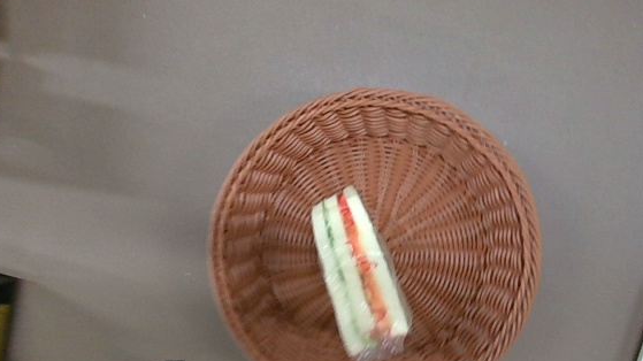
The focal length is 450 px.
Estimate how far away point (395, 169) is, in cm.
42.4
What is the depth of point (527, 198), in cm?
37.8
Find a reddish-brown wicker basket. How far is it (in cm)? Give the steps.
Location: (445, 192)
Opposite edges: (238, 340), (511, 159)
Size in pixels = sqrt((511 - 238)^2 + (340 - 159)^2) = 328 px
Physical size: about 29.0 cm
Depth = focal length * physical size / size in pixels = 450 * 29.0 / 328 = 39.8 cm
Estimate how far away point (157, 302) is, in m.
0.462
